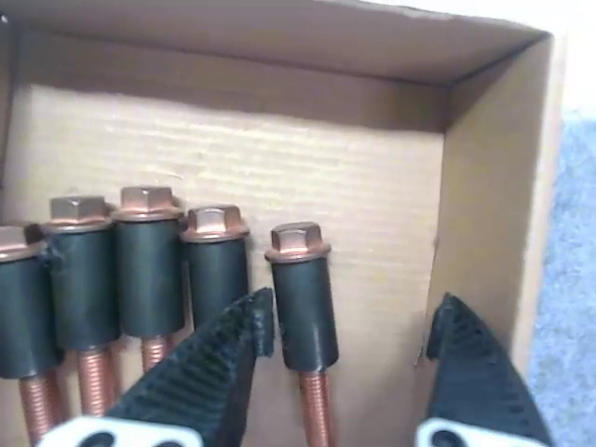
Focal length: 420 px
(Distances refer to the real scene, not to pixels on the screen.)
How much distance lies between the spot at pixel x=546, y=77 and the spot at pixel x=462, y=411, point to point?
7.5 cm.
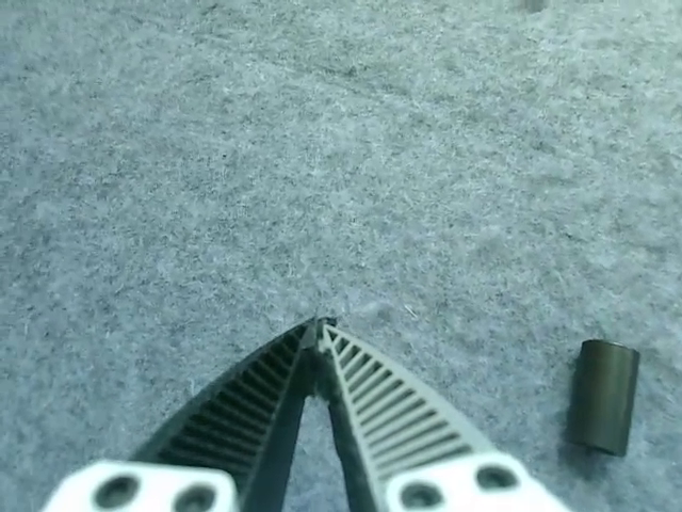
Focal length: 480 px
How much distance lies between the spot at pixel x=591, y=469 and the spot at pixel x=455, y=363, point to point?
5.4 cm.
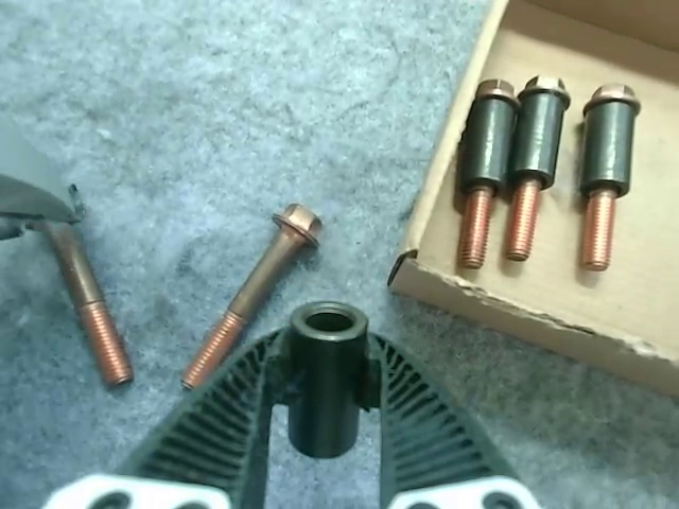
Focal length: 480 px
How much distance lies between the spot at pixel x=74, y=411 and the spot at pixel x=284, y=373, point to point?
9.7 cm.
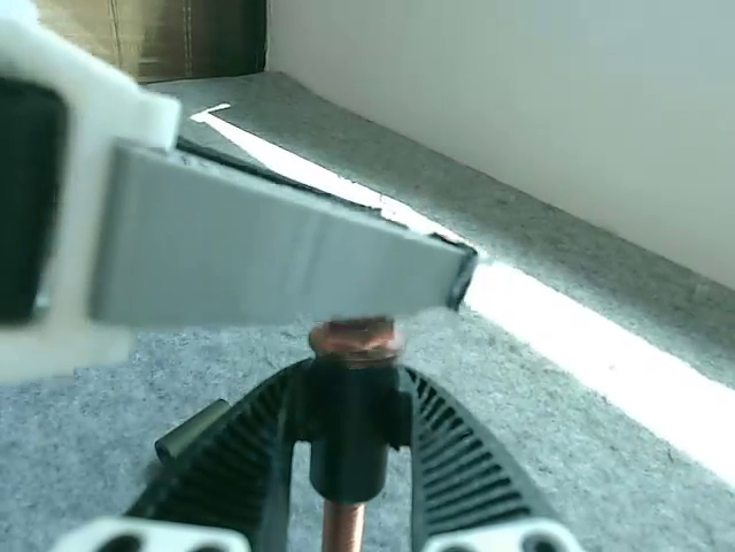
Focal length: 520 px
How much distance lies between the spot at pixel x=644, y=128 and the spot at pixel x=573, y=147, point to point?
6.2 cm.
